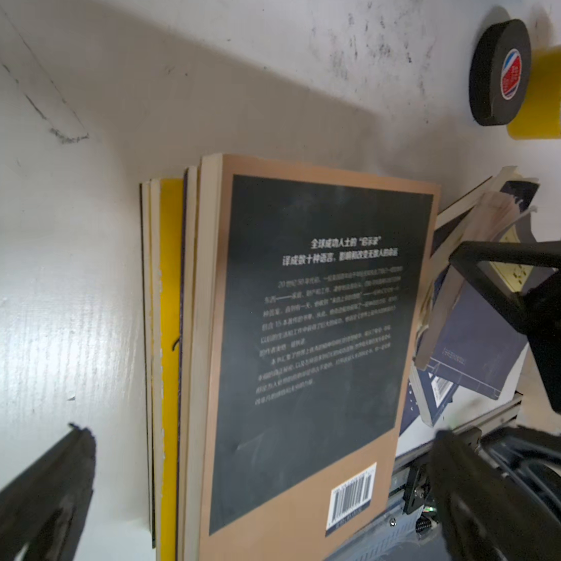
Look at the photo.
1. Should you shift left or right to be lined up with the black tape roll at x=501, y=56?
right
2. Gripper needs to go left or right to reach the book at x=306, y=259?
right
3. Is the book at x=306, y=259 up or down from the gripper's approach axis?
up
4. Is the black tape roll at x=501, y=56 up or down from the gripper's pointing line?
up
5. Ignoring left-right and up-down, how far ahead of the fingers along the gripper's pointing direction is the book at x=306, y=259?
7.0 cm
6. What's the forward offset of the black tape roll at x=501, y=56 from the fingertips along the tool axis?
29.3 cm
